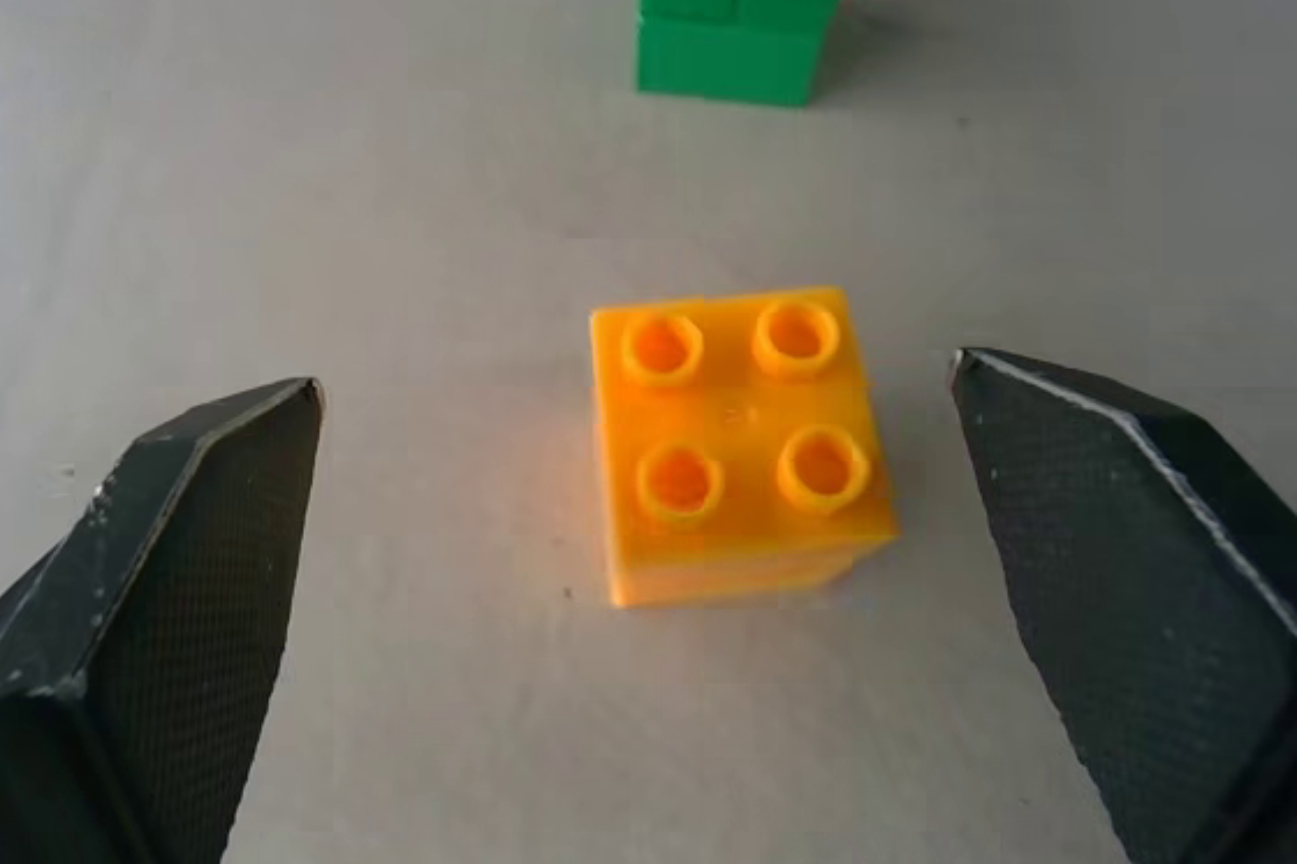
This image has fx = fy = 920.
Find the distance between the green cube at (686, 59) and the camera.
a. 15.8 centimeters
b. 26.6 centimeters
a. 15.8 centimeters

